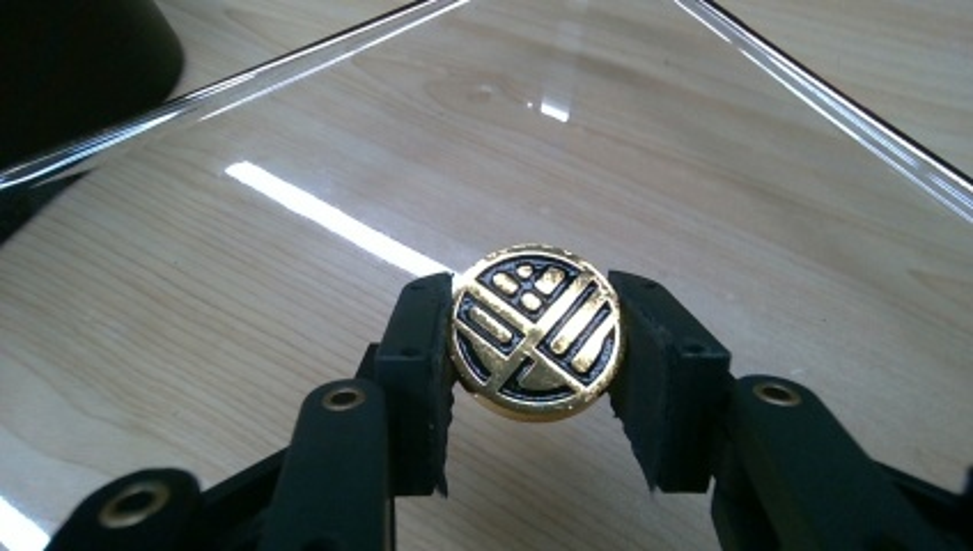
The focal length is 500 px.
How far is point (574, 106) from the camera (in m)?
0.193
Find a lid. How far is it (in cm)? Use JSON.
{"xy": [345, 173], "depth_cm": 18.3}
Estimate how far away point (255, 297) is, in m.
0.161
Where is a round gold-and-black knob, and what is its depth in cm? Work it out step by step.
Pixel: (535, 331)
Edge pixels: (538, 246), (538, 418)
Size in the image = 418 − 246 = 172 px
Physical size ≈ 3.2 cm
Distance from the camera = focal length × physical size ÷ size in the image = 500 × 3.2 ÷ 172 = 9.3 cm
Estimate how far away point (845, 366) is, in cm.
14.0
